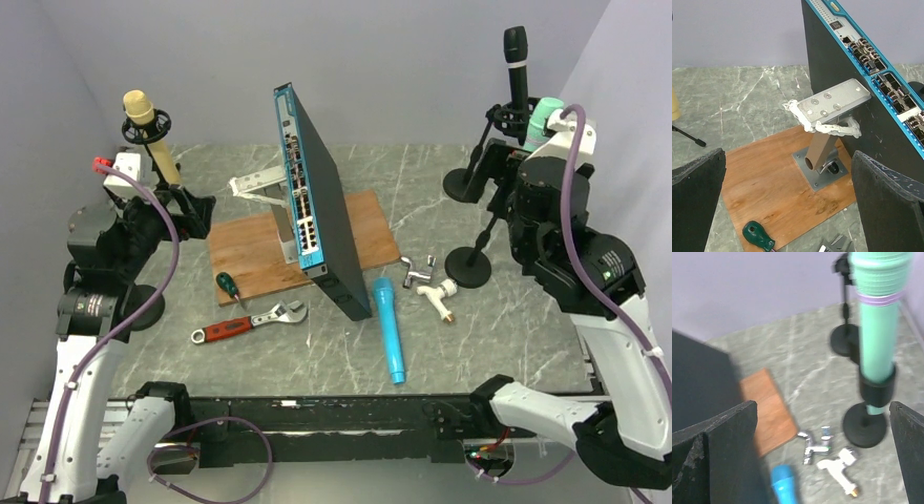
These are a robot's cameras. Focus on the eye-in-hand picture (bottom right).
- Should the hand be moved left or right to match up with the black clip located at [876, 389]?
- right
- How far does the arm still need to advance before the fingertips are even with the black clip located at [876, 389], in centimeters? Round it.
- 6 centimeters
